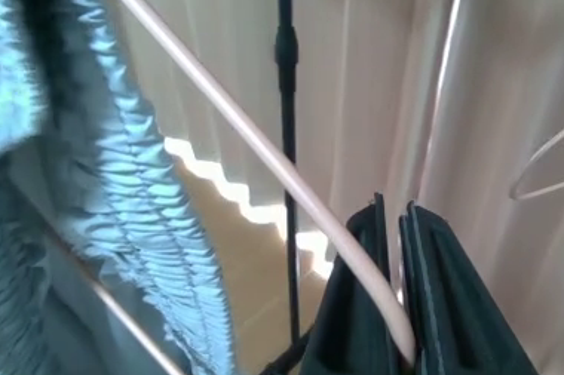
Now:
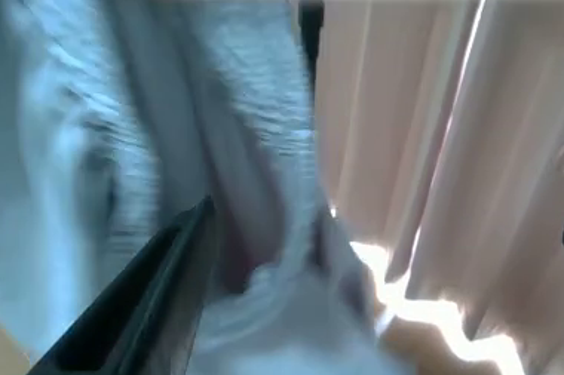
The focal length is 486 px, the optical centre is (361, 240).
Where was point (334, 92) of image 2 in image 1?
[317, 121]
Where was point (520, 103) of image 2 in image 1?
[492, 121]
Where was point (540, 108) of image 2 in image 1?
[512, 126]
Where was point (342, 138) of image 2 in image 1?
[328, 164]
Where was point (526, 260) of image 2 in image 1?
[512, 271]
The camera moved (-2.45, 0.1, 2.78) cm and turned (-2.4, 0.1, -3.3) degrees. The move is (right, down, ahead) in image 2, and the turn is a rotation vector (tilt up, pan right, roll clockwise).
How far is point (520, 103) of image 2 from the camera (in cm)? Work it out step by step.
Same point in image 1: (492, 121)
Lens distortion: small
Corrected for the turn = (492, 121) rotated by (2.4, -0.1, 3.3) degrees = (500, 107)
Parallax in x = 500 − 520 = -20 px
Pixels from centre = 500 − 361 = 139 px
Depth = (focal length × move right − pixels from centre × move ahead) / parallax = (486 × (-2.45) − 139 × 2.78) / (-20) = (-1190.7 − 386.42) / (-20) = -1577.12 / (-20) = 78.9 cm
